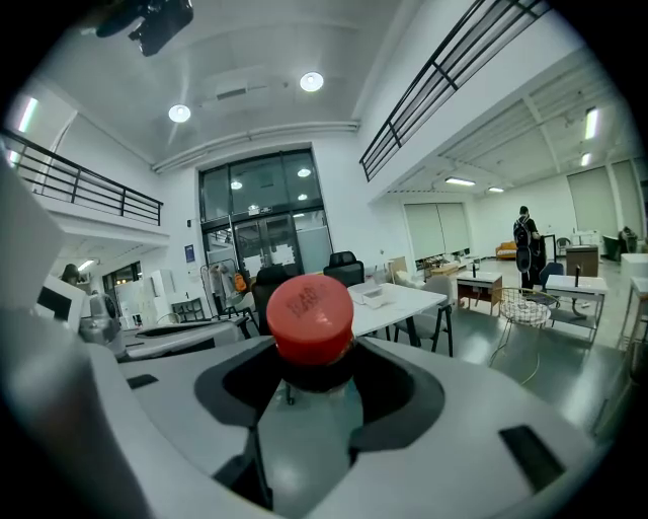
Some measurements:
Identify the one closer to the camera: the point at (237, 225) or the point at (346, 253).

the point at (346, 253)

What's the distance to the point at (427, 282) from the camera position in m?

1.25 meters

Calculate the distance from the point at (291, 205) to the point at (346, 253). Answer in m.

2.64 meters

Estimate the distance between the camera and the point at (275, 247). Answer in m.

3.81 meters

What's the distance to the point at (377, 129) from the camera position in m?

2.82 meters

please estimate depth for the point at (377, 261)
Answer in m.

3.92 meters

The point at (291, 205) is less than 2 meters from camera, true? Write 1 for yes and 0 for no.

0

